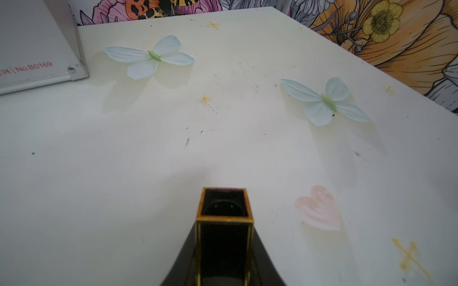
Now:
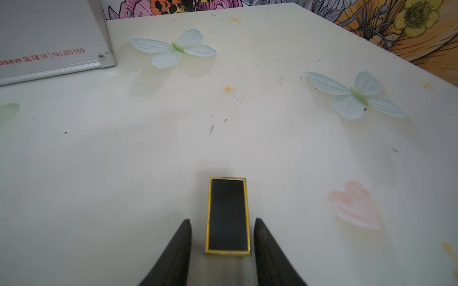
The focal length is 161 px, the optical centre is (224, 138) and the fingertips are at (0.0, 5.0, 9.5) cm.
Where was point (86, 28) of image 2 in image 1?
[52, 41]
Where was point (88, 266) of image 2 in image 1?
out of view
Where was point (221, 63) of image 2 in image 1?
[199, 72]
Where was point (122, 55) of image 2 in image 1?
[94, 65]
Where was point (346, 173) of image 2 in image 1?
[313, 179]
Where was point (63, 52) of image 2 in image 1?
[27, 66]
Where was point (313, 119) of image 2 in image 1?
[285, 127]
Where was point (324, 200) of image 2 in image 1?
[291, 206]
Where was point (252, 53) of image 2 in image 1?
[230, 61]
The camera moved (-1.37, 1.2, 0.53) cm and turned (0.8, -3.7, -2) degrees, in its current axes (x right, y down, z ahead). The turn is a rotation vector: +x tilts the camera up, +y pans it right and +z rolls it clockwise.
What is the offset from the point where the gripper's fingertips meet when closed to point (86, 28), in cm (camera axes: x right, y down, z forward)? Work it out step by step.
Match in image 1: (52, 41)
Lens distortion: small, but non-square pixels can throw off triangulation
Depth by eye ≈ 15.5 cm
Right of the camera ≈ -13.3 cm
Down from the camera ≈ -9.9 cm
From the fingertips = (right, down, depth) − fingertips = (-13.3, -9.9, 15.5) − (0.0, 5.0, 9.5) = (-13.3, -14.9, 6.0) cm
Between the fingers? no
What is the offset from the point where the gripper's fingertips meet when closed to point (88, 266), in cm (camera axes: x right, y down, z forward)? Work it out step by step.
Match in image 1: out of view, so can't triangulate
Depth by eye ≈ 8.7 cm
Right of the camera ≈ -7.4 cm
Down from the camera ≈ 6.5 cm
From the fingertips = (right, down, depth) − fingertips = (-7.4, 6.5, 8.7) − (0.0, 5.0, 9.5) = (-7.4, 1.5, -0.8) cm
Between the fingers? no
